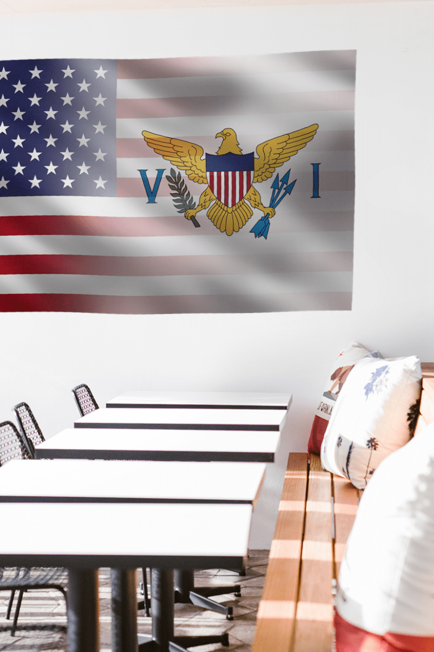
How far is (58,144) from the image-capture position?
535 cm

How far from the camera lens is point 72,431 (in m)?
3.97

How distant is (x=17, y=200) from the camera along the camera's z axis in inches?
212

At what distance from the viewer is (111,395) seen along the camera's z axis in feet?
17.7

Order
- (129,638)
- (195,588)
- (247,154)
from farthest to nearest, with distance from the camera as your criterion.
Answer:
(247,154) > (195,588) > (129,638)

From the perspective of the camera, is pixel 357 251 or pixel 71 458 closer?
pixel 71 458

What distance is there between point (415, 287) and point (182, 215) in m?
1.41

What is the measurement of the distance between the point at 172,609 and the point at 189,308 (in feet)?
6.81

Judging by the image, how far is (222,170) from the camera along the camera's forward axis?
524 centimetres

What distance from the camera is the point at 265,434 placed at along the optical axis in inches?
151

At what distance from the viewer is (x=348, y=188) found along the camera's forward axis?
518 cm

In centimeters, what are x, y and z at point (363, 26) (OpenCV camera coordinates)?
(83, -169, 516)

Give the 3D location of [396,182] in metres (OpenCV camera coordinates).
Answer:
(1.02, -0.81, 5.16)

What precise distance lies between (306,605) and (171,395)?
93.7 inches

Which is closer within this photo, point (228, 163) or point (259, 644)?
point (259, 644)

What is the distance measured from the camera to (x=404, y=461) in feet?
7.44

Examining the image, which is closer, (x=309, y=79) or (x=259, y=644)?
(x=259, y=644)

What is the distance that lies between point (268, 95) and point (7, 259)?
1818 mm

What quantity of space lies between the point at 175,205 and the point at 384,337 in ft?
4.70

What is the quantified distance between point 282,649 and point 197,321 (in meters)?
3.07

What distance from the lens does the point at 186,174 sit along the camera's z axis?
17.3 feet

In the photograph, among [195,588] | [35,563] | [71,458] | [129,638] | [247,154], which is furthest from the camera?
[247,154]

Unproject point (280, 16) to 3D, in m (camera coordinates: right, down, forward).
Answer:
(0.36, -1.77, 5.20)
